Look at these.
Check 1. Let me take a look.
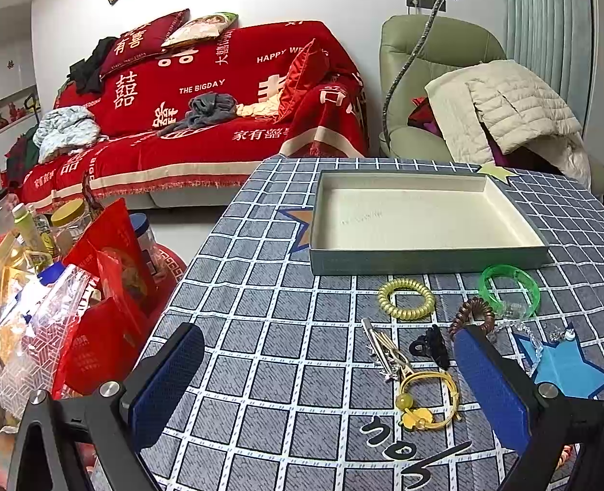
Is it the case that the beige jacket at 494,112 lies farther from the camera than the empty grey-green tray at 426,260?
yes

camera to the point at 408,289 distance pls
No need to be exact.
293 mm

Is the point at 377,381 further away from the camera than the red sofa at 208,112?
no

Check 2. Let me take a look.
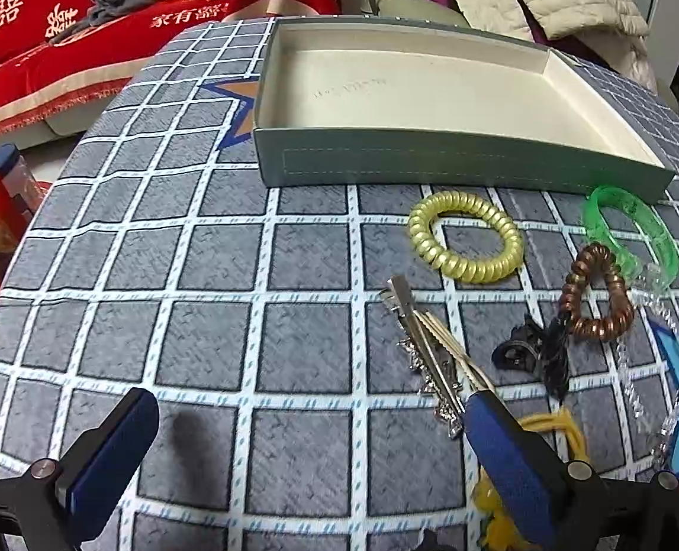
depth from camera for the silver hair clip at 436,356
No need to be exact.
132 mm

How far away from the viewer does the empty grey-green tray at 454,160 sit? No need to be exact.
173 mm

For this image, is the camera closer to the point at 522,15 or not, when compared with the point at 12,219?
no

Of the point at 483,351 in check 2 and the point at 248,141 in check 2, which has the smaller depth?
the point at 483,351 in check 2

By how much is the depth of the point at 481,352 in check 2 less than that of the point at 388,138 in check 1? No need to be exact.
803 mm

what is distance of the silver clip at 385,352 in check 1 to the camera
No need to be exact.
237 mm

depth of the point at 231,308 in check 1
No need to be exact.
294 mm

